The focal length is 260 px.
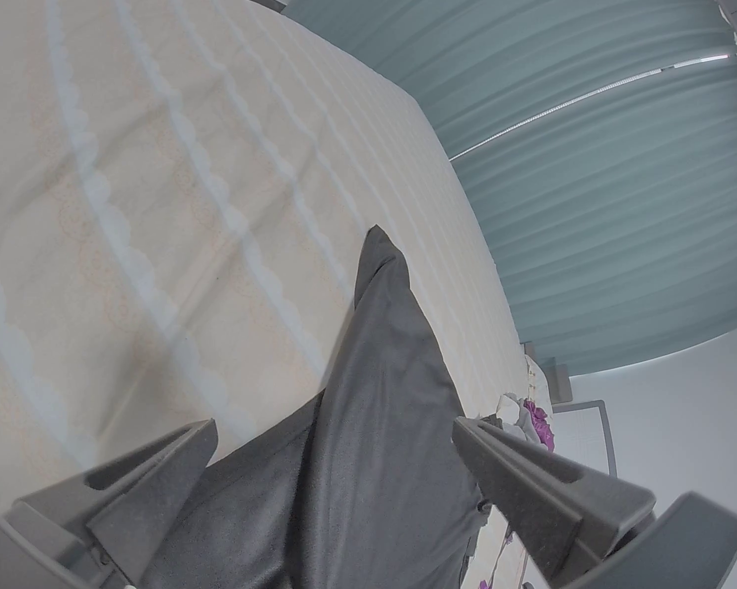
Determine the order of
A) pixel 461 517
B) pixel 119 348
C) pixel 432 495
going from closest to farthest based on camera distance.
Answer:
1. pixel 119 348
2. pixel 432 495
3. pixel 461 517

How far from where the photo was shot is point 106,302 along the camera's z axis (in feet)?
0.292

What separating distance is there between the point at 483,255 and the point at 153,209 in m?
1.059

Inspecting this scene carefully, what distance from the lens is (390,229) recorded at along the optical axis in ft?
1.169

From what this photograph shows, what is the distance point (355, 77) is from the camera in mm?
493

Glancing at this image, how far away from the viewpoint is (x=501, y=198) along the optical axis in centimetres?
136.2

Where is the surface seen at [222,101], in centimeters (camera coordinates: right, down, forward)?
(-12.6, -17.7, 17.6)

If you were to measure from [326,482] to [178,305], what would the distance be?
144 millimetres

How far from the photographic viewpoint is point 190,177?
14.1cm

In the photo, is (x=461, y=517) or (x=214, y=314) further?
(x=461, y=517)

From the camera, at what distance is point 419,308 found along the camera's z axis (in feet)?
1.111

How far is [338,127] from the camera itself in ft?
1.086

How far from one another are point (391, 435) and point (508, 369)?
783 mm

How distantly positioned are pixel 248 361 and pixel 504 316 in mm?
1149

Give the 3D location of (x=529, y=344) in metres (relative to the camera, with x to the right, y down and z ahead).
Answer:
(1.153, 0.346, 1.683)

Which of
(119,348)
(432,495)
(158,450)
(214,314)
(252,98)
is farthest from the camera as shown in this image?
(432,495)

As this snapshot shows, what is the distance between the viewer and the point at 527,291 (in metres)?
1.522

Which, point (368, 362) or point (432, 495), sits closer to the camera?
point (368, 362)

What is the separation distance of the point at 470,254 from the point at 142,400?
83.1 centimetres

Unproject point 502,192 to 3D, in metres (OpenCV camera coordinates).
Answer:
(0.771, -0.575, 1.344)

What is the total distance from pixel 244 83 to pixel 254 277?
220 mm

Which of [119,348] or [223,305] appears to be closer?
[119,348]

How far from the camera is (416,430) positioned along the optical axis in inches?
10.63
